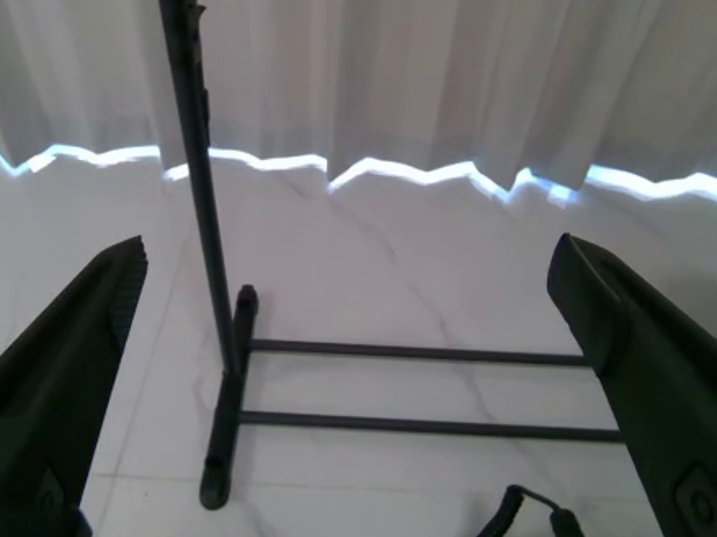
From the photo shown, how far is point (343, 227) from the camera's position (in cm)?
120.1

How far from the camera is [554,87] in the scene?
120.8 centimetres

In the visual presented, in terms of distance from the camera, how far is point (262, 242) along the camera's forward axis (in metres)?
1.142

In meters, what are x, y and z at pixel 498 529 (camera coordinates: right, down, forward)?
(0.189, 0.356, 0.740)

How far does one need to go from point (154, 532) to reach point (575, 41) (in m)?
1.195

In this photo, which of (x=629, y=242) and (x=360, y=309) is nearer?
(x=360, y=309)

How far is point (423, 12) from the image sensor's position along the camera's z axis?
1.102 m

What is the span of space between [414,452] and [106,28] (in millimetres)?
1055

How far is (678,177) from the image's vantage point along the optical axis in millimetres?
1395

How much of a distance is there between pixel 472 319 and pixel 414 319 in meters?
0.113

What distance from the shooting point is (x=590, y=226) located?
1275 millimetres

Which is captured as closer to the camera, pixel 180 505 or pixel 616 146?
pixel 180 505

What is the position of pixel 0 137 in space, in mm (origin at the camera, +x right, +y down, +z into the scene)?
(-869, -319, 1192)

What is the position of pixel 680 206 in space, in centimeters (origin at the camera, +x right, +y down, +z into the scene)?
(77.6, -15.2, 136.0)

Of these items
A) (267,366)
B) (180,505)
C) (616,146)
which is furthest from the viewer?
(616,146)

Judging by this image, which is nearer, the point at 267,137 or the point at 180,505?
the point at 180,505

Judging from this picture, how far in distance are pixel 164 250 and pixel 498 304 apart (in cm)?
70.0

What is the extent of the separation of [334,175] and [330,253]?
0.821 ft

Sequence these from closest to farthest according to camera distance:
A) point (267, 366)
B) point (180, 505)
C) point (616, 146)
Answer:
1. point (180, 505)
2. point (267, 366)
3. point (616, 146)

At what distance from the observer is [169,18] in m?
0.406

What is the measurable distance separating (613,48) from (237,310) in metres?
0.931

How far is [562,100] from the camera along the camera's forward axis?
123.1 centimetres

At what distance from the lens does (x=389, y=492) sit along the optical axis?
0.780 metres
